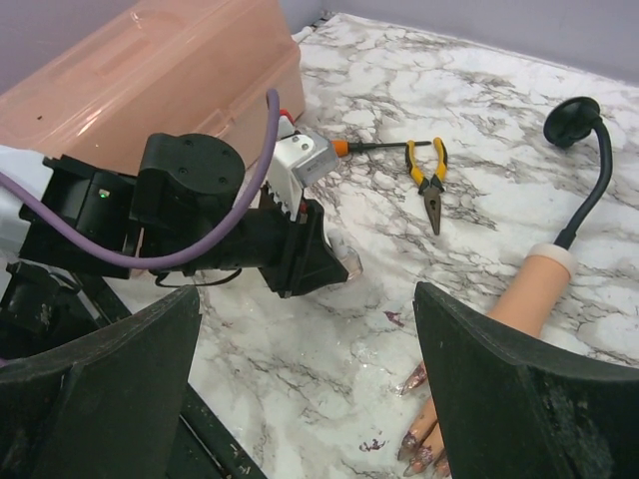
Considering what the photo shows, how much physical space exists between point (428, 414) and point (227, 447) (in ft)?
0.694

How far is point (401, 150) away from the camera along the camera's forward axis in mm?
585

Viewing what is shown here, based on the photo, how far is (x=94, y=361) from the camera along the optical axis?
81 mm

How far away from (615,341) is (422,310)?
1.196 feet

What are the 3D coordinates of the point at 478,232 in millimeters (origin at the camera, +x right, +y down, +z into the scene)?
(193, -12, 483)

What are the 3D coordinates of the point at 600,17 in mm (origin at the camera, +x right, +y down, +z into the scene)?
(391, -315, 545)

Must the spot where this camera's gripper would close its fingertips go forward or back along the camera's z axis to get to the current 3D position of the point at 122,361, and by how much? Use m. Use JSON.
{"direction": "back", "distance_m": 0.057}

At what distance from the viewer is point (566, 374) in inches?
2.46

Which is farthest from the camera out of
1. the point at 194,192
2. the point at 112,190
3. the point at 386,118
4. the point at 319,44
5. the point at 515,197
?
the point at 319,44

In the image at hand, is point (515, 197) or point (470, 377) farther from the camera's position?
point (515, 197)

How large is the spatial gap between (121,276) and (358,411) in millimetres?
260

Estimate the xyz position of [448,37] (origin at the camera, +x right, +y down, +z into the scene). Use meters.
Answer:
(0.235, -0.380, 0.722)

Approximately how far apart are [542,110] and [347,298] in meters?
0.409

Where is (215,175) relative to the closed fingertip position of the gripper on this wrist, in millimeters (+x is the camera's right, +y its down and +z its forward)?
(-67, -65, 119)

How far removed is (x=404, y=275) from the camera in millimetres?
471

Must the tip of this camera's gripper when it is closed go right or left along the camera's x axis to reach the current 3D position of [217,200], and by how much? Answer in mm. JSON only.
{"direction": "left", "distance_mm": 65}

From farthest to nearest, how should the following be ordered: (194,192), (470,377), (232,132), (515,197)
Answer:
(232,132) > (515,197) > (194,192) > (470,377)

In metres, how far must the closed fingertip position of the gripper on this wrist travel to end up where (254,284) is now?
0.369

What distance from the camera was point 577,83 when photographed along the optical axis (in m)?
0.589

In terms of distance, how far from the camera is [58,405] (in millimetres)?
69

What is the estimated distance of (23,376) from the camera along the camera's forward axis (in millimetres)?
70

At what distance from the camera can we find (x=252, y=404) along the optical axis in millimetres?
424

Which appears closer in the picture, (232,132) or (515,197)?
(515,197)

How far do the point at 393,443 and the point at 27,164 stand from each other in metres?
0.386

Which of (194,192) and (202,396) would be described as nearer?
(194,192)

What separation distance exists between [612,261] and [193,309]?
465 mm

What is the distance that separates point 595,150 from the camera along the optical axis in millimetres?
515
